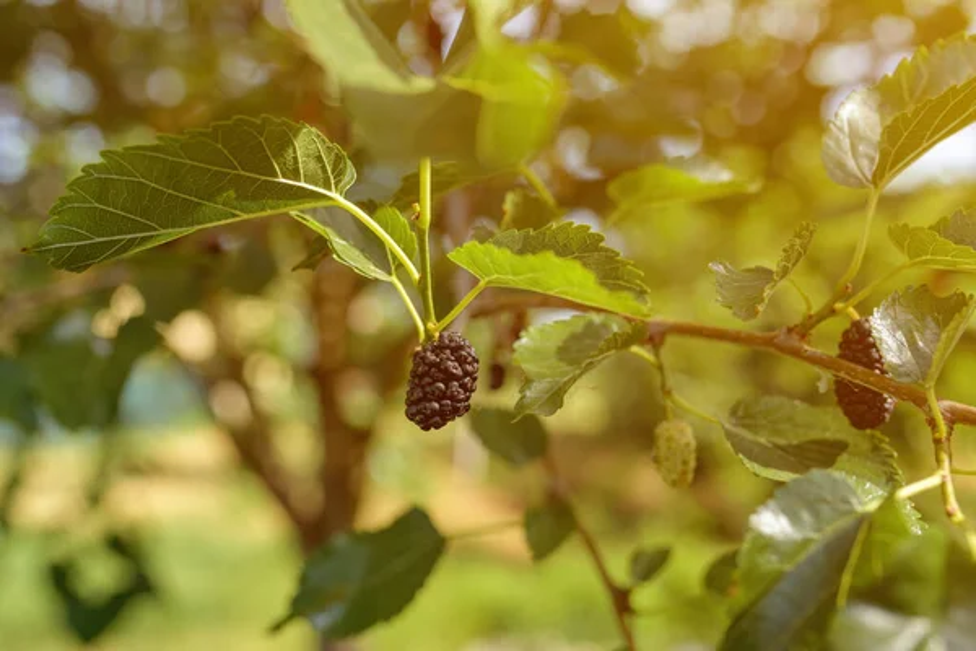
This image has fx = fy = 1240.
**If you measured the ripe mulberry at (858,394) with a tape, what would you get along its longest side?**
2.4 centimetres.

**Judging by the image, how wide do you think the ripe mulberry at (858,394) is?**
1.2 centimetres.

